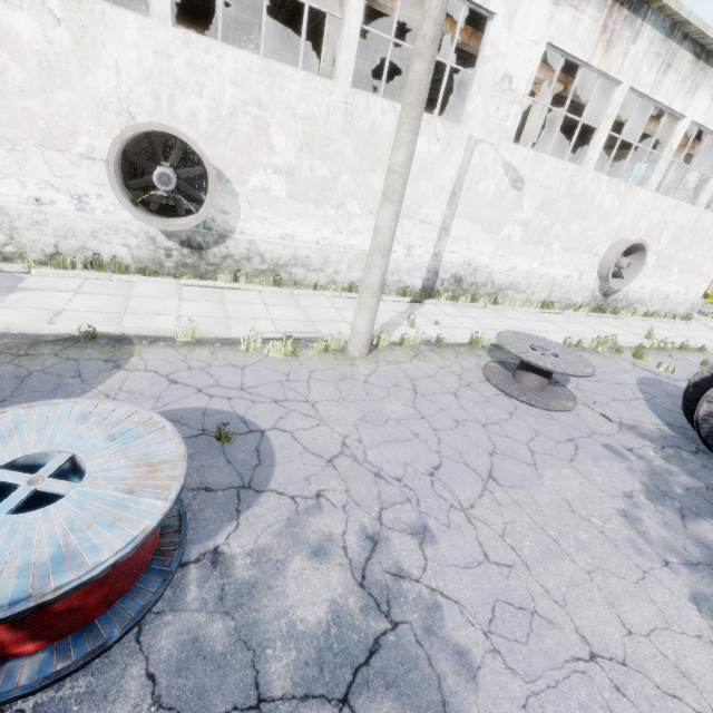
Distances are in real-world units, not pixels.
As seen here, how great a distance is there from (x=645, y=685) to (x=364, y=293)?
244 inches

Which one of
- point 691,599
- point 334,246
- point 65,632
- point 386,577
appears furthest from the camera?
point 334,246

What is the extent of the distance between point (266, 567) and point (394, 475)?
200 cm

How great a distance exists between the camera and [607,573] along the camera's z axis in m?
4.05

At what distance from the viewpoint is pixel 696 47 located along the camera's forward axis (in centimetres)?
1238

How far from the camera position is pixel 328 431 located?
5.27 metres

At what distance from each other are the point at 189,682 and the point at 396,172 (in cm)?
683

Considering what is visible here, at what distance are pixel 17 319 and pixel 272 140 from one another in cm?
679

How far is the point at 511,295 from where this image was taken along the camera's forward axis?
14.7 m

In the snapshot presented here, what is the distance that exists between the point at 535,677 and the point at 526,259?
1401cm

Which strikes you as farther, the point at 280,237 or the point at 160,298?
the point at 280,237

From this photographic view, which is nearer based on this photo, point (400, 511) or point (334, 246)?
point (400, 511)

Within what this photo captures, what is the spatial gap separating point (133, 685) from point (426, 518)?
9.74 ft

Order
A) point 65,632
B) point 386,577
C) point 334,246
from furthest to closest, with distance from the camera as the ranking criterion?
point 334,246 > point 386,577 > point 65,632

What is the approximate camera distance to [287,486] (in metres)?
4.23

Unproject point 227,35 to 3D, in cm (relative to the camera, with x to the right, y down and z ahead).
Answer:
(-769, -1920, 2130)

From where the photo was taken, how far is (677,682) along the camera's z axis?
3.18 metres

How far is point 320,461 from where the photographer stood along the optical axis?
469cm

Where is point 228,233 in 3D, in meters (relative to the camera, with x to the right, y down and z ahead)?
(-3.50, -3.37, 9.77)

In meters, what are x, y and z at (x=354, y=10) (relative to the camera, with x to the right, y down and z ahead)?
(-0.04, -8.20, 8.45)

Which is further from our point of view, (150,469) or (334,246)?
(334,246)

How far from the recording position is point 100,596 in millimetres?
2623

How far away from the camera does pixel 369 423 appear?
564cm
